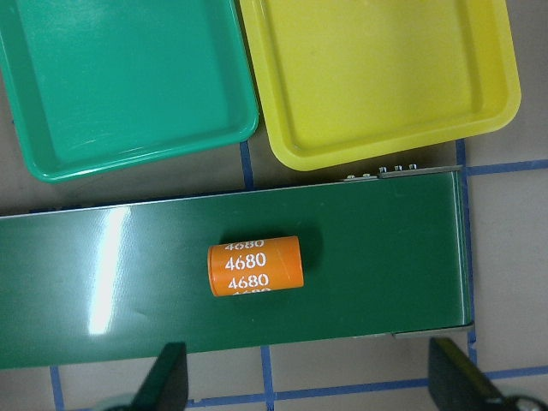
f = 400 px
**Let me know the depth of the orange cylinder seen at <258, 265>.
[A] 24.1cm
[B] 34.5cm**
[B]

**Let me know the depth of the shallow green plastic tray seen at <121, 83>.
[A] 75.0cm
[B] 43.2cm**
[B]

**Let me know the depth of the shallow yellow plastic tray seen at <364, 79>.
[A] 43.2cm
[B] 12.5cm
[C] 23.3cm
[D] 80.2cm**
[A]

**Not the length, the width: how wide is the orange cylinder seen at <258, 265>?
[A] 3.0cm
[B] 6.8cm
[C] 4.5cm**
[C]

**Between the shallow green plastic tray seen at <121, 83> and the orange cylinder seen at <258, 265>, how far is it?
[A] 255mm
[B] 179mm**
[A]

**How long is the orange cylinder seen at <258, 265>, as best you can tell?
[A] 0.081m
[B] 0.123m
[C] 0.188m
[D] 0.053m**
[A]

